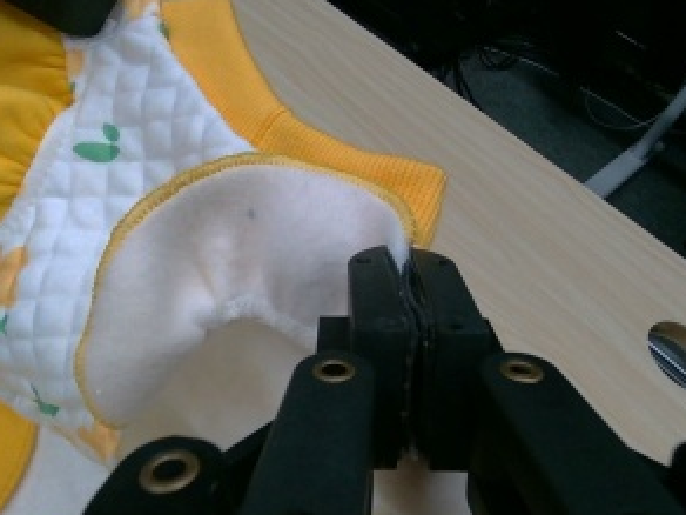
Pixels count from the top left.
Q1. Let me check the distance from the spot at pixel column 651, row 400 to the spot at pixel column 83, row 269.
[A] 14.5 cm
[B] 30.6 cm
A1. B

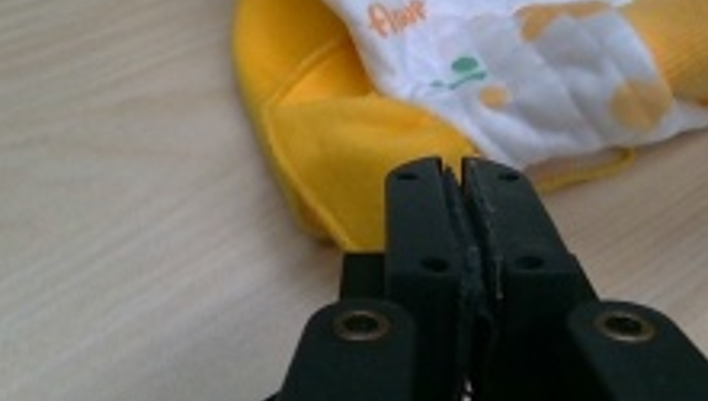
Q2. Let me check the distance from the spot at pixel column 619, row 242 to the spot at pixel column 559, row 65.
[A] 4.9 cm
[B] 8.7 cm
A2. A

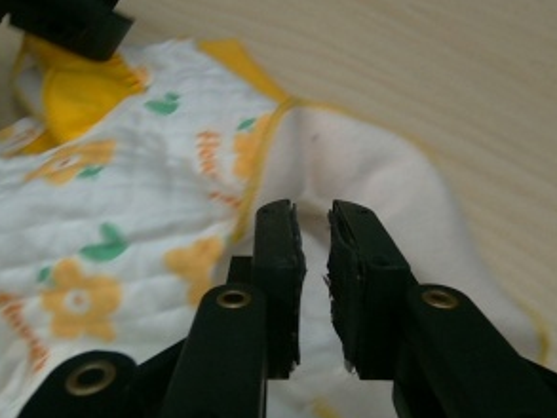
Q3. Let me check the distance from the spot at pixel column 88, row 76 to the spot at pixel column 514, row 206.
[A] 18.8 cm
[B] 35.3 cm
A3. A

